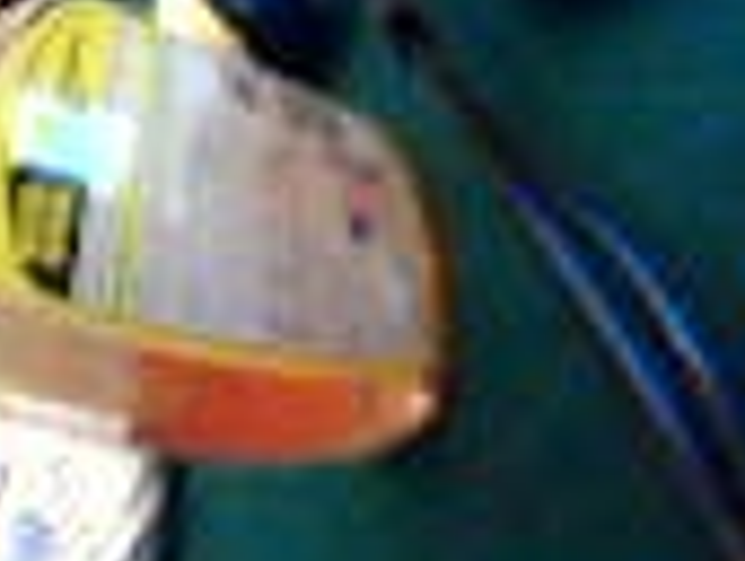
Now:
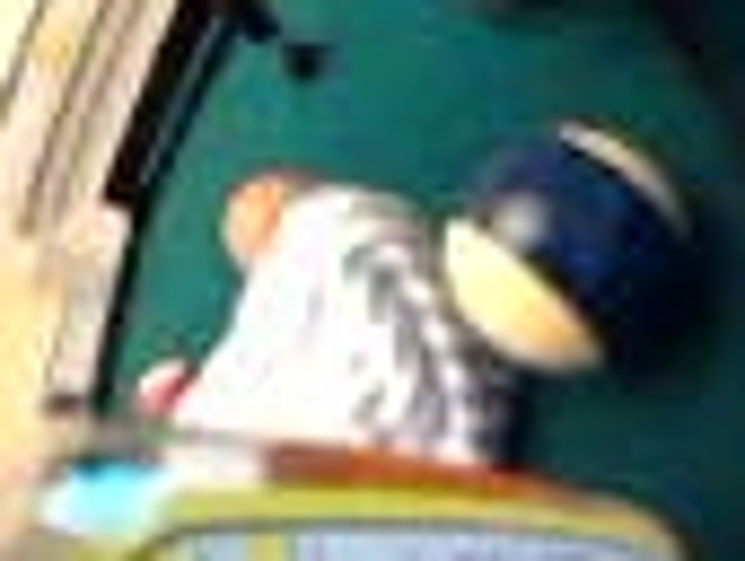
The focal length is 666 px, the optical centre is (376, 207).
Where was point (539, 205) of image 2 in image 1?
out of view
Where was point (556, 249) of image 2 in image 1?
out of view
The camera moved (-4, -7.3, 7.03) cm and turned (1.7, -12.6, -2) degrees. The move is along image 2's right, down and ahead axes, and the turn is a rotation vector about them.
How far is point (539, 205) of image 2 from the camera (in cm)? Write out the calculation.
Match in image 1: out of view, so can't triangulate
Estimated depth ≈ 14.2 cm
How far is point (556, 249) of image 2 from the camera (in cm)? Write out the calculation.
Match in image 1: out of view, so can't triangulate
Estimated depth ≈ 13.8 cm
